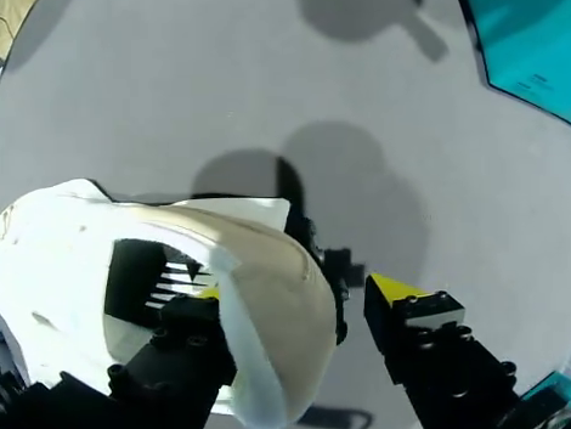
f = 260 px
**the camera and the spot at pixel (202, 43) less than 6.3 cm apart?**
No

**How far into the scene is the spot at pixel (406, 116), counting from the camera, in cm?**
16 cm

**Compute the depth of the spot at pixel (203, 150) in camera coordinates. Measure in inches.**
6 in

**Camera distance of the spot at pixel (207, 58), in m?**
0.16 m

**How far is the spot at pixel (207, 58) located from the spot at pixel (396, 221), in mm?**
177 mm

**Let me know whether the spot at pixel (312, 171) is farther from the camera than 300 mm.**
No

